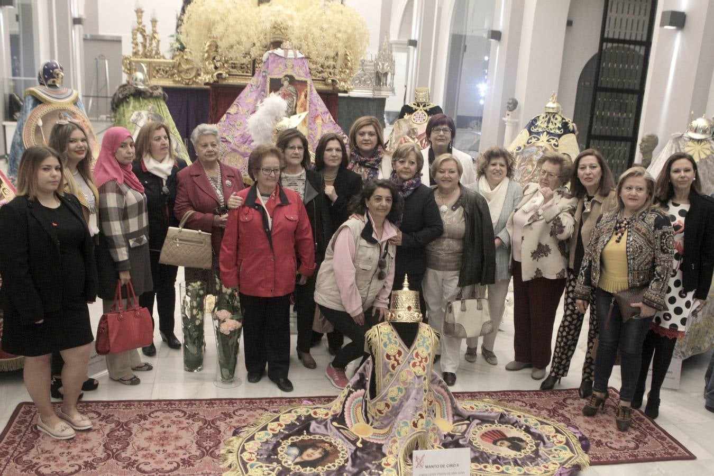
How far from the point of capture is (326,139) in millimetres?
4324

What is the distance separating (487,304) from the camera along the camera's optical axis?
167 inches

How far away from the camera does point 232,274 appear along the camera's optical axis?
13.0ft

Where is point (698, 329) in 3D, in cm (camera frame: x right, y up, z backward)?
(254, -68, -477)

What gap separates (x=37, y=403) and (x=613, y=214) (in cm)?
335

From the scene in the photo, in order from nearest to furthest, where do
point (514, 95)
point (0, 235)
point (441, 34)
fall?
1. point (0, 235)
2. point (514, 95)
3. point (441, 34)

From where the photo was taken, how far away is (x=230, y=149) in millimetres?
5824

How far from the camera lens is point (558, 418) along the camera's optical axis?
3.95 m

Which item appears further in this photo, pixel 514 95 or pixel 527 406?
pixel 514 95

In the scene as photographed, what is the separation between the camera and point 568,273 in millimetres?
4273

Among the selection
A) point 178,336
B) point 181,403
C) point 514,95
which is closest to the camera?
point 181,403

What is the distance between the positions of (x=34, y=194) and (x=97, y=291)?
24.4 inches

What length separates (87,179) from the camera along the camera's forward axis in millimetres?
3680

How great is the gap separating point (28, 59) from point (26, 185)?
1106 cm

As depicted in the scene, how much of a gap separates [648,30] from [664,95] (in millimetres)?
3264

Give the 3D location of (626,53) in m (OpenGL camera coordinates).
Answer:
(4.42, 3.02, -10.51)

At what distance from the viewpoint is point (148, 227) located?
4.14 metres

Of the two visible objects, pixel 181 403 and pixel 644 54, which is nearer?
pixel 181 403

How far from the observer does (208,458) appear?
131 inches

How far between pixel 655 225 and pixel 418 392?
63.7 inches

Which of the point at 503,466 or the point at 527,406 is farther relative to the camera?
the point at 527,406

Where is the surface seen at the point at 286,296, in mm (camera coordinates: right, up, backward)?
(-447, -372, -4094)

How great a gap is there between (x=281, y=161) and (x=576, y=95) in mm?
8311
